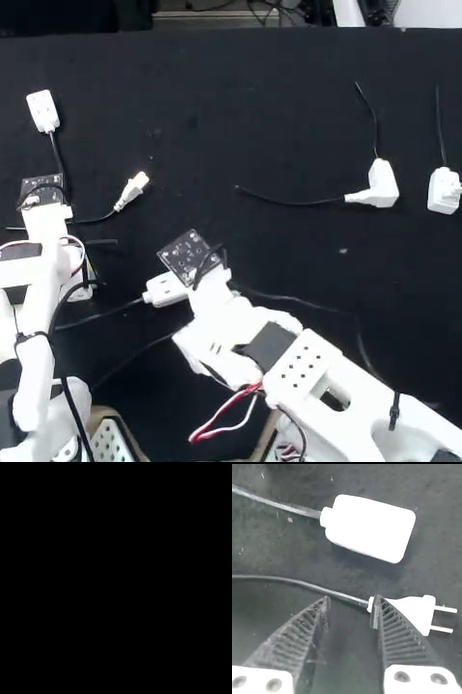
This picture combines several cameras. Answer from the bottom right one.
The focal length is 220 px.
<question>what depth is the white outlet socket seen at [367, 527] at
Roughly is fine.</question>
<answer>~127 mm</answer>
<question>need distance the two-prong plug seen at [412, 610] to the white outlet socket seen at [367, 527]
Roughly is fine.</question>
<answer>~57 mm</answer>
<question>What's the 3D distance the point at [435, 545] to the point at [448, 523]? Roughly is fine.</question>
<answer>~16 mm</answer>
